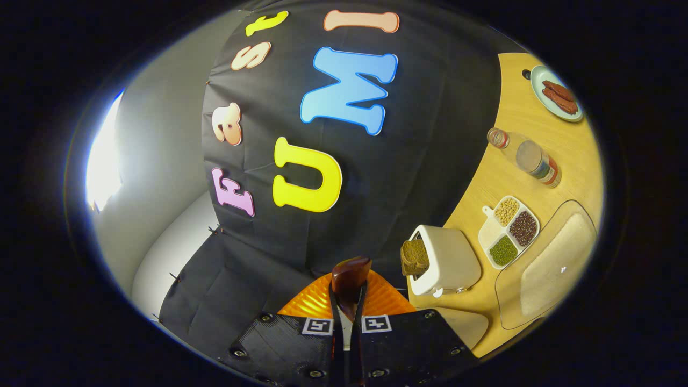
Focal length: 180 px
Q: Which is farther away in this picture, pixel [317, 77] or pixel [217, 208]? Reply in plain English.
A: Of pixel [317, 77] and pixel [217, 208], the more remote from the camera is pixel [217, 208].
Q: Pixel [262, 142] vs the white toaster located at [446, 263]: is the first one nearer the camera?
A: No.
Q: Could you work out the distance between pixel [317, 77] and the white toaster located at [446, 263] in mm? Reply in plain English.
A: Pixel [317, 77] and the white toaster located at [446, 263] sit about 740 mm from each other.
